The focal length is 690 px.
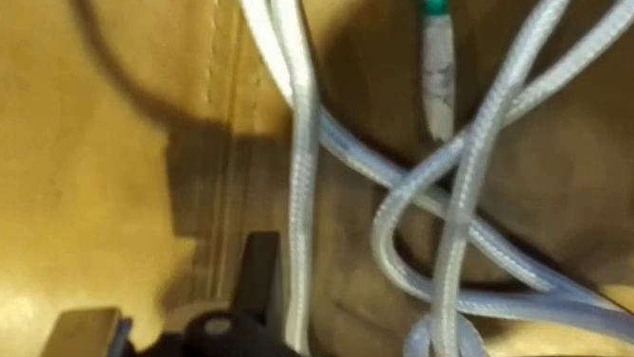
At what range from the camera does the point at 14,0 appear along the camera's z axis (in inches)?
6.20

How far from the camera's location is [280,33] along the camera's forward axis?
0.15 metres

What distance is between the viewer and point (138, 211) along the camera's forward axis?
17.7 cm

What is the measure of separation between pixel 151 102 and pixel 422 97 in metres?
0.06

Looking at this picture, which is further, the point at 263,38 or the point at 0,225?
the point at 0,225

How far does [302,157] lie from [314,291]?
0.04m

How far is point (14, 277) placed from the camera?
184mm

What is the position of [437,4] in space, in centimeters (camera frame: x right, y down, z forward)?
(2.6, -3.7, 14.8)

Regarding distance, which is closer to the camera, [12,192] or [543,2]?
[543,2]

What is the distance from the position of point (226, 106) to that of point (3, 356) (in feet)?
0.31

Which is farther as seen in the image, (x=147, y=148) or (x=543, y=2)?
(x=147, y=148)

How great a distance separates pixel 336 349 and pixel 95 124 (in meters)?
0.09

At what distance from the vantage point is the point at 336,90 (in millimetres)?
162

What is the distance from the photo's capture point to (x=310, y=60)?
15.5 cm

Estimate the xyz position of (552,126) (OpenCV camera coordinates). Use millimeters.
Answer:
(55, -12, 161)

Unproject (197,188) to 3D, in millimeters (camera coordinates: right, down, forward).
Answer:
(-30, 3, 174)

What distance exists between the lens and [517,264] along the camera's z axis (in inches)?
6.68

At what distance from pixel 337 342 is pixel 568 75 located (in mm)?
92

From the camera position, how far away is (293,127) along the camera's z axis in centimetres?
16.0

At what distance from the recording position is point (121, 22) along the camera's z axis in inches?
6.22

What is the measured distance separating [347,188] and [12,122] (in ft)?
0.27
